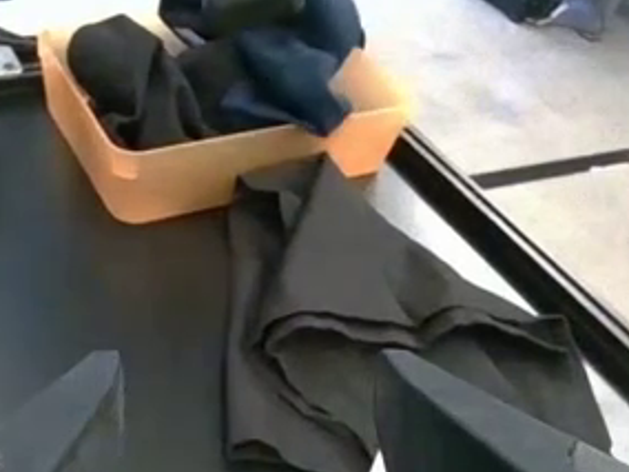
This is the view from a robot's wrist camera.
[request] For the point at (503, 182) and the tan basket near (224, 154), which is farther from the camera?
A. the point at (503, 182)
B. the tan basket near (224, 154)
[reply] A
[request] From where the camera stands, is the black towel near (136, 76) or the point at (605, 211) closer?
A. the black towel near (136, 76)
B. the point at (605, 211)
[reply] A
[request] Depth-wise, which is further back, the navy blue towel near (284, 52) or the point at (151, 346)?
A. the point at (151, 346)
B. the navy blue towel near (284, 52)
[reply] B
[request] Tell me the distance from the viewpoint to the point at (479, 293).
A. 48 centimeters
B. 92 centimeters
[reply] A
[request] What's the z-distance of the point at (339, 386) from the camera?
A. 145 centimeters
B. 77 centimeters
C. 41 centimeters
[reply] C
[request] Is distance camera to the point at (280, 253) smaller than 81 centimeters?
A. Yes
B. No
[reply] A
